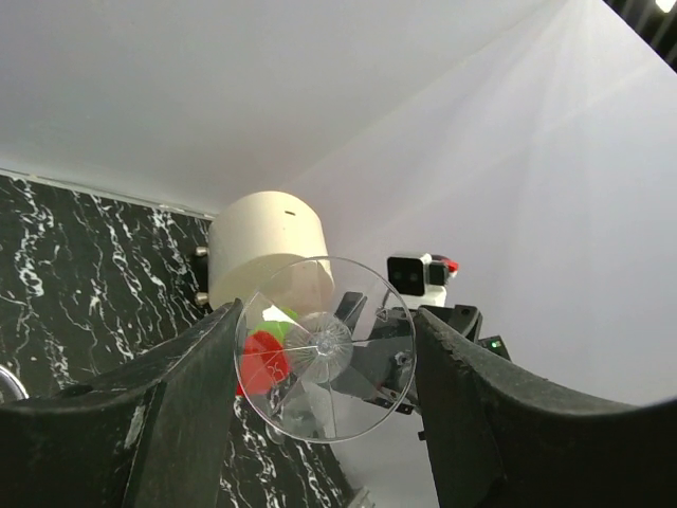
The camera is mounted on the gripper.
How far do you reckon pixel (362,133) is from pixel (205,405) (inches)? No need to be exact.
39 in
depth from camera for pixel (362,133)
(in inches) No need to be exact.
40 in
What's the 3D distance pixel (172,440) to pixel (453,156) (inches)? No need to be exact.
36 in
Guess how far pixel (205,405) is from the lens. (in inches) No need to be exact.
4 in
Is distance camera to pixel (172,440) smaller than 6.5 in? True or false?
True
